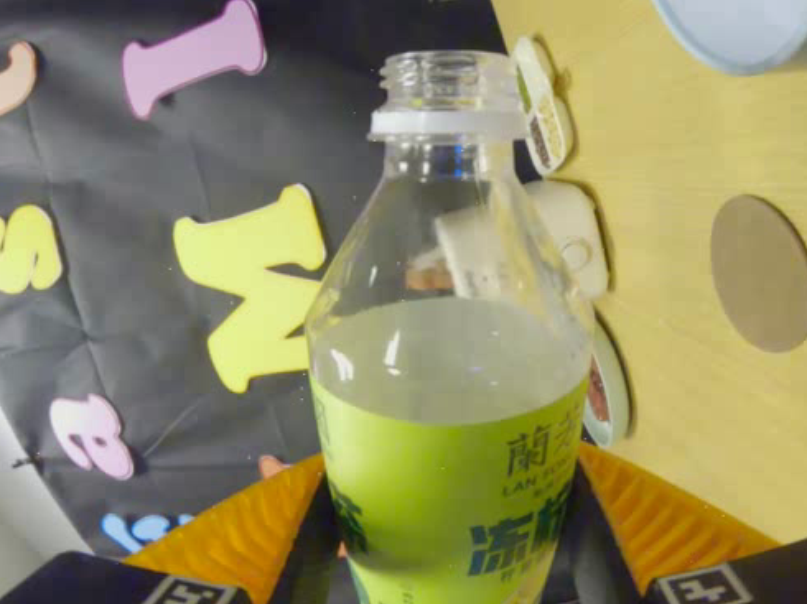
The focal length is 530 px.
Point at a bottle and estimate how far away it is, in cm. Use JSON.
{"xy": [447, 323], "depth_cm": 9.0}
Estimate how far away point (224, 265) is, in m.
0.80
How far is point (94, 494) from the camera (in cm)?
89.1
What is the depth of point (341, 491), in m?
0.10
